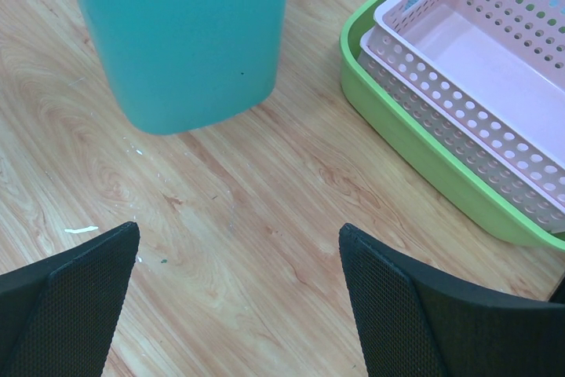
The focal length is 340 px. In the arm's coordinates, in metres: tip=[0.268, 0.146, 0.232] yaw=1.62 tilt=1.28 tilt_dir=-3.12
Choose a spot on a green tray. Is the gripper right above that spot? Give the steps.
Green tray: at (424, 157)
Where the gripper would land: (225, 289)
Offset right in the picture ~ 0.213 m
Offset up in the picture ~ 0.137 m
Picture right, in the arm's axes = (cos(yaw), sin(yaw)) = (cos(1.62), sin(1.62)) = (-0.049, 0.999)
Picture up, in the arm's axes = (-sin(yaw), cos(yaw)) = (-0.999, -0.049)
Move = offset right * picture right + offset up * picture up = 0.213 * (-0.049, 0.999) + 0.137 * (-0.999, -0.049) = (-0.147, 0.206) m
Target = tip + move = (0.268, 0.146) + (-0.147, 0.206) = (0.121, 0.352) m
Distance to move = sqrt((-0.147)**2 + 0.206**2) = 0.253 m
Lined up (within 0.02 m)? 0.253 >= 0.02, so no
